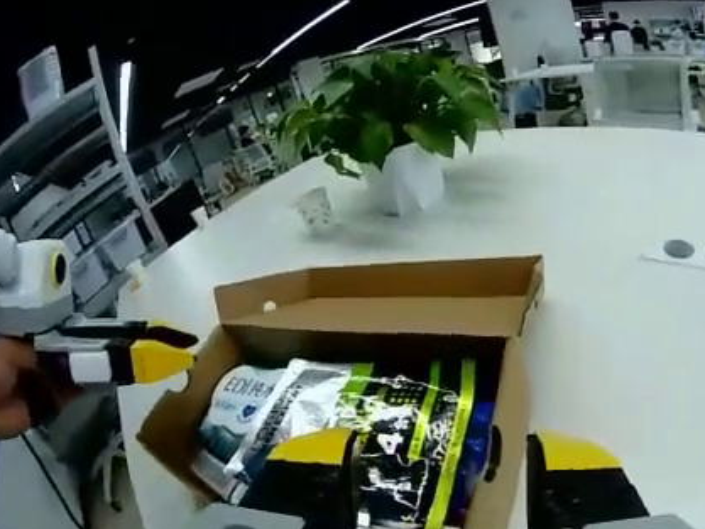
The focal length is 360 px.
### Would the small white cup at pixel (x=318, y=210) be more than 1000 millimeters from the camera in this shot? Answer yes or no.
No.

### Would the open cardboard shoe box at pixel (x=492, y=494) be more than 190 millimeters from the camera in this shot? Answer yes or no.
No.

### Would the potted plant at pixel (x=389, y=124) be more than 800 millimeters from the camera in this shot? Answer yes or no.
No.

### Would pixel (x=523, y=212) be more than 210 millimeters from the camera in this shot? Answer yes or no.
Yes.

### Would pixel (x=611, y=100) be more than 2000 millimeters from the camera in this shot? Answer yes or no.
No.

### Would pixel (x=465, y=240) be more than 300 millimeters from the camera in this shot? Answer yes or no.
Yes.

